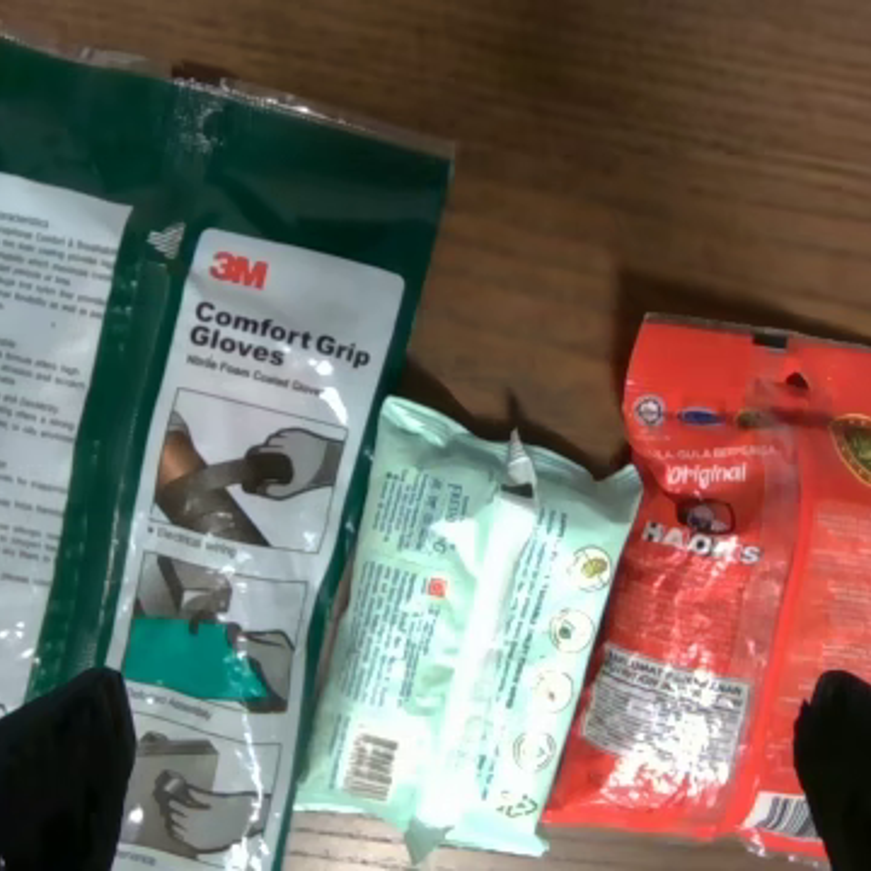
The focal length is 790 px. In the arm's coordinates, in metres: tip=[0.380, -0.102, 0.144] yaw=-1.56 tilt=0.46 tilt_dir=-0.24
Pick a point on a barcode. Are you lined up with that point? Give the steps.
Barcode: at (371, 760)
Going straight down, the gripper lands at: (401, 549)
Error right in the picture ≈ -0.009 m
Error up in the picture ≈ -0.063 m
Picture right, in the arm's axes = (cos(yaw), sin(yaw)) = (cos(-1.56), sin(-1.56)) = (0.011, -1.000)
Picture up, in the arm's axes = (-sin(yaw), cos(yaw)) = (1.000, 0.011)
Move = error right × picture right + error up × picture up = -0.009 × (0.011, -1.000) + (-0.063) × (1.000, 0.011) = (-0.063, 0.008) m
Target = tip + move = (0.380, -0.102) + (-0.063, 0.008) = (0.317, -0.094) m
Length of the move = √((-0.063)² + 0.008²) = 0.064 m
Lined up (within 0.02 m)? 0.064 ≥ 0.02, so no
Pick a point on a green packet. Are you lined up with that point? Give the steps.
Green packet: at (494, 528)
Going straight down, the gripper lands at: (401, 549)
Error right in the picture ≈ 0.026 m
Error up in the picture ≈ 0.006 m
Picture right, in the arm's axes = (cos(yaw), sin(yaw)) = (cos(-1.56), sin(-1.56)) = (0.011, -1.000)
Picture up, in the arm's axes = (-sin(yaw), cos(yaw)) = (1.000, 0.011)
Move = error right × picture right + error up × picture up = 0.026 × (0.011, -1.000) + 0.006 × (1.000, 0.011) = (0.006, -0.026) m
Target = tip + move = (0.380, -0.102) + (0.006, -0.026) = (0.386, -0.128) m
Length of the move = √(0.006² + (-0.026)²) = 0.027 m
Lined up (within 0.02 m)? 0.027 ≥ 0.02, so no
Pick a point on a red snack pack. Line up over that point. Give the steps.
Red snack pack: at (789, 427)
Going straight down, the gripper lands at: (401, 549)
Error right in the picture ≈ 0.113 m
Error up in the picture ≈ 0.036 m
Picture right, in the arm's axes = (cos(yaw), sin(yaw)) = (cos(-1.56), sin(-1.56)) = (0.011, -1.000)
Picture up, in the arm's axes = (-sin(yaw), cos(yaw)) = (1.000, 0.011)
Move = error right × picture right + error up × picture up = 0.113 × (0.011, -1.000) + 0.036 × (1.000, 0.011) = (0.037, -0.113) m
Target = tip + move = (0.380, -0.102) + (0.037, -0.113) = (0.417, -0.215) m
Length of the move = √(0.037² + (-0.113)²) = 0.119 m
Lined up before the move (within 0.02 m)? 0.119 ≥ 0.02, so no
